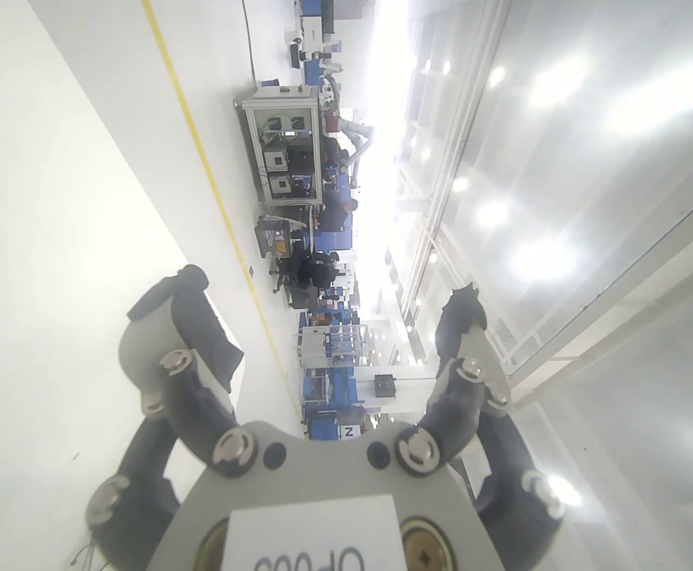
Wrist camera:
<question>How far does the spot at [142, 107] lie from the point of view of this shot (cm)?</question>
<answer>about 137.6 cm</answer>
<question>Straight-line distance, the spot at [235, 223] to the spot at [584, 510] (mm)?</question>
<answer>about 5899 mm</answer>
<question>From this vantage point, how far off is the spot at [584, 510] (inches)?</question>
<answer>about 131.1 in</answer>
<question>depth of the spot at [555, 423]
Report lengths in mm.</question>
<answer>about 4017 mm</answer>
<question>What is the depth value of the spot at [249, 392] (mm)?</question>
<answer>about 2604 mm</answer>
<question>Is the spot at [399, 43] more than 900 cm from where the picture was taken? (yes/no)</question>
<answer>no</answer>
